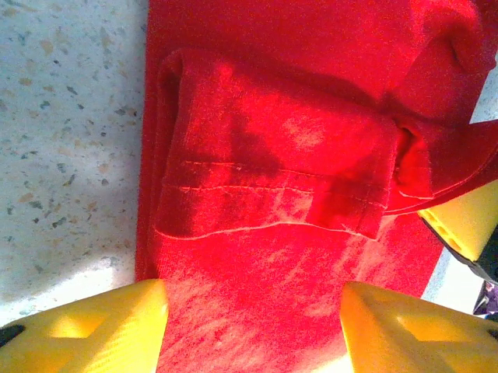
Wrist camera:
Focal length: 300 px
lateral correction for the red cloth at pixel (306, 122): right
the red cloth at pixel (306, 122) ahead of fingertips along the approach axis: 0.034 meters
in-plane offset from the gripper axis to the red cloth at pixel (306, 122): right: 0.018 meters, up: 0.045 meters
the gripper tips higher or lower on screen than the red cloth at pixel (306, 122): lower
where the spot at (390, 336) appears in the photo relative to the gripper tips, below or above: below
